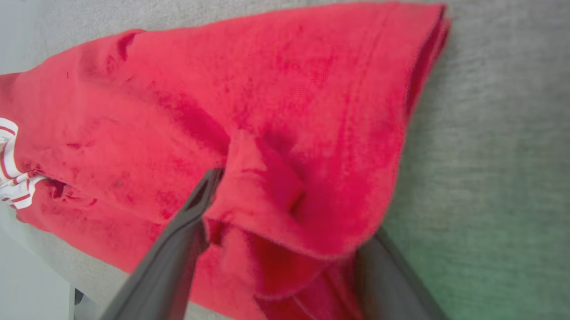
### Depth reading at the spot at <498, 318>? Report lengths in metres. No need to be exact. Format: JSON
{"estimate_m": 0.07}

### If I'm looking through this camera, how far away is the spot at <420, 241>? Report lengths in metres. No need to be exact. Format: JSON
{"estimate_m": 0.08}

### Give the depth of the spot at <505, 143> relative to the camera. Report lengths in metres. No need to be exact. Format: JSON
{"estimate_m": 0.07}

### What's the distance to the spot at <434, 238> from the camera position? Report lengths in metres. No need to be exact. Format: JSON
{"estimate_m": 0.08}

